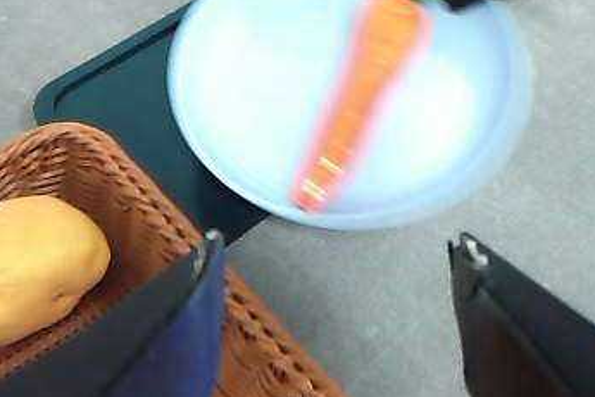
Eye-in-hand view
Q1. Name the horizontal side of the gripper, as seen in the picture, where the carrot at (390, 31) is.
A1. right

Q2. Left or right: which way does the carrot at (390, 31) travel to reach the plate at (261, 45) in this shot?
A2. left

